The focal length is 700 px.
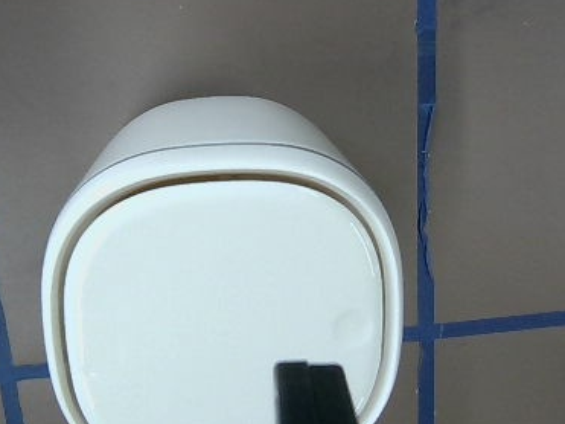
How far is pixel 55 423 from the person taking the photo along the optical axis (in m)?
0.425

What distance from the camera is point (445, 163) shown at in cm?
39.0

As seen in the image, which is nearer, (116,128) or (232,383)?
(232,383)

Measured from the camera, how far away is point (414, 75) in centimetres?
37.0

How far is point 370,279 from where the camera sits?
0.844 ft

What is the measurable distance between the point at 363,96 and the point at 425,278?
115mm

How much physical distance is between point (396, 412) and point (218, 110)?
230 millimetres

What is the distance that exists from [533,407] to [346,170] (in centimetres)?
27.8

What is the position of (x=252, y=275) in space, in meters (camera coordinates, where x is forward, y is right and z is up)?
(0.251, -0.011, -0.022)

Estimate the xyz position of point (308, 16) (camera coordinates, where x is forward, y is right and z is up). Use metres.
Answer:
(0.353, 0.013, 0.100)

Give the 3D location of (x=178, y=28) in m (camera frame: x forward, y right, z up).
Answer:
(0.348, -0.052, 0.093)

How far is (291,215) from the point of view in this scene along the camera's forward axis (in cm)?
24.5

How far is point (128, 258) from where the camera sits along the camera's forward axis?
244 mm

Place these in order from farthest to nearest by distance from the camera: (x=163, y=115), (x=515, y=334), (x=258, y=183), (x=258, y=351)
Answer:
(x=515, y=334) → (x=163, y=115) → (x=258, y=351) → (x=258, y=183)

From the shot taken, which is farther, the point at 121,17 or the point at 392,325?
the point at 121,17

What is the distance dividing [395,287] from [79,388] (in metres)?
0.120

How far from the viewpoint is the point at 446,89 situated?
37.5 centimetres

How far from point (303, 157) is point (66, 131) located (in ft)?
0.552

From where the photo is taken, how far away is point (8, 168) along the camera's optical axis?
36.6 centimetres

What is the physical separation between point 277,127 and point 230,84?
7.4cm

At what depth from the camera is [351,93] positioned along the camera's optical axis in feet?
1.215

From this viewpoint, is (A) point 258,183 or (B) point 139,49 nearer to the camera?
(A) point 258,183

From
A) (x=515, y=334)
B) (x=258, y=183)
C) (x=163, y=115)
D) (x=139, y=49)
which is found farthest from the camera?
(x=515, y=334)
